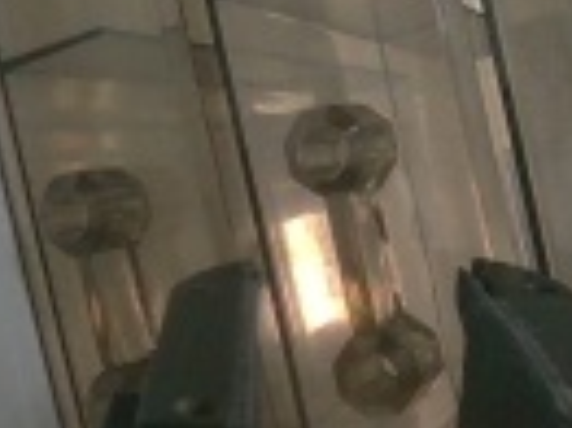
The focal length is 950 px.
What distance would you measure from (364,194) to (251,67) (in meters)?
0.018

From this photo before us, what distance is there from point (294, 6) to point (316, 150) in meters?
0.015

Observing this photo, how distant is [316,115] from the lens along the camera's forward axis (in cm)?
9.5

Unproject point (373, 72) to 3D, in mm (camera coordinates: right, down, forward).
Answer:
(8, -14, 93)

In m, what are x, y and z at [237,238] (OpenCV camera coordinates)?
(-0.005, 0.003, 0.099)

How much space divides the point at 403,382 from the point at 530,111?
0.094 feet

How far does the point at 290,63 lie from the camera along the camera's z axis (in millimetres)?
96

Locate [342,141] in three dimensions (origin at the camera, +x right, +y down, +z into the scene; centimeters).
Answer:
(0.6, -0.7, 9.4)

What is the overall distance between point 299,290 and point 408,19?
0.093ft

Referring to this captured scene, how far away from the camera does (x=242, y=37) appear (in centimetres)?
9.8

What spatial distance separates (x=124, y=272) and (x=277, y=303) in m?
0.019

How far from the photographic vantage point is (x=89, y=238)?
0.335ft

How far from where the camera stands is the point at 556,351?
0.257 ft

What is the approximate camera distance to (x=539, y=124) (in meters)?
0.087

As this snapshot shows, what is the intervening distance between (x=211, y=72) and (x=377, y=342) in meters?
0.033

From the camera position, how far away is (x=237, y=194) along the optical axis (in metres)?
0.099

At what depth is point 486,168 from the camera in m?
0.090

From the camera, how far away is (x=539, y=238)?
0.286 ft
